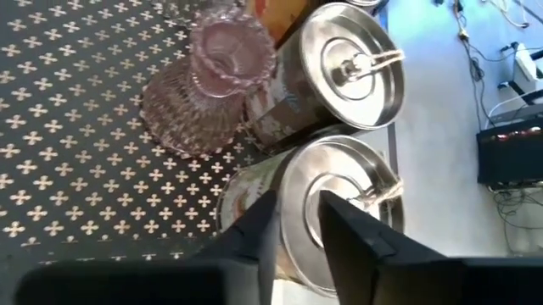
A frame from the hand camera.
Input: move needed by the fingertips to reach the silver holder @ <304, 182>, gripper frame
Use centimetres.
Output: 0.1 right, 0.4 up, 0.8 forward
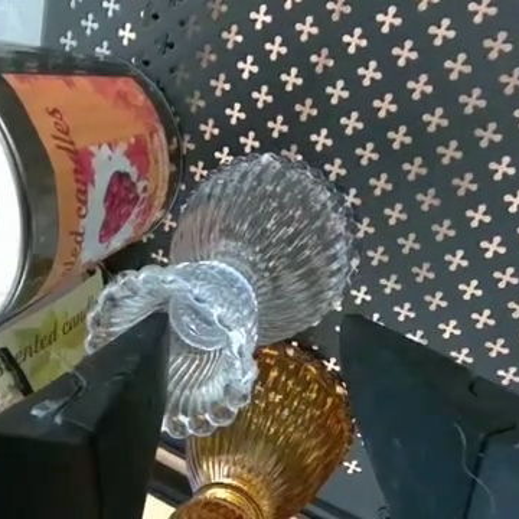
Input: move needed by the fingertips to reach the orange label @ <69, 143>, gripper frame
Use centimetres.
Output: 4.6 left, 4.4 up, 2.0 forward
